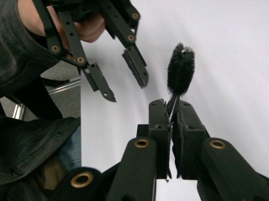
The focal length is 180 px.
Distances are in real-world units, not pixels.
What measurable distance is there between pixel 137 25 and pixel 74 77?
51.41 inches

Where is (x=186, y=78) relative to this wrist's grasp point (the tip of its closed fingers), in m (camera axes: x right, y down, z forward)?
(0.005, -0.017, -0.030)

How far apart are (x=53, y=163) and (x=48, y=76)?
132.7 centimetres

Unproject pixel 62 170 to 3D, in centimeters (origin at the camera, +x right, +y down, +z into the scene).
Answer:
(-12.8, 12.6, 34.0)

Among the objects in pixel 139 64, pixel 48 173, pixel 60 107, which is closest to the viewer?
pixel 139 64

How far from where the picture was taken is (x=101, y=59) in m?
0.361

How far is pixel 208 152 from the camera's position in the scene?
0.062 meters

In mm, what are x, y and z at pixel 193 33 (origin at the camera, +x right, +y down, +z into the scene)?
(109, -124, 325)

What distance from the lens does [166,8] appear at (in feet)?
1.290

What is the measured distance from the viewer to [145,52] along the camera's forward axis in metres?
0.335

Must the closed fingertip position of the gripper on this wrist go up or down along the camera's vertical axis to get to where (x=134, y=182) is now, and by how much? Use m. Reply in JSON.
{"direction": "down", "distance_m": 0.017}

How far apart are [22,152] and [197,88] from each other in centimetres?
33.0

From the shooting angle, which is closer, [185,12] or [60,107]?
[185,12]

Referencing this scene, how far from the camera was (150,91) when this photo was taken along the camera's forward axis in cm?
28.0

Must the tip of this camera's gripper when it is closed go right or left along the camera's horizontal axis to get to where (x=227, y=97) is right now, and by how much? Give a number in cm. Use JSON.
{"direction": "right", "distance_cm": 10.5}

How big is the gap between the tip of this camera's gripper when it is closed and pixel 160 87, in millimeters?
171

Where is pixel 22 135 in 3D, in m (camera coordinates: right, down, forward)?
(-0.225, 0.071, 0.388)

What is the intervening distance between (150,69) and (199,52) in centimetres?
8.5

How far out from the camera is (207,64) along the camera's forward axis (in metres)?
0.276

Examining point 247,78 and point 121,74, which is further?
point 121,74

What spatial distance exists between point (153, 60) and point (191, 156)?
0.260 metres

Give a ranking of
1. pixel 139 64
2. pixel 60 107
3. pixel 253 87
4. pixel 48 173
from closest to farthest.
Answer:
pixel 139 64
pixel 253 87
pixel 48 173
pixel 60 107

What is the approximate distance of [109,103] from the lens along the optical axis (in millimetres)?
293

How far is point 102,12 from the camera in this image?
18.2 centimetres

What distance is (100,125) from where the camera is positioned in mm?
275

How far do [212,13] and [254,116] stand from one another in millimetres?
230

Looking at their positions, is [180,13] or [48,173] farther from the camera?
[180,13]
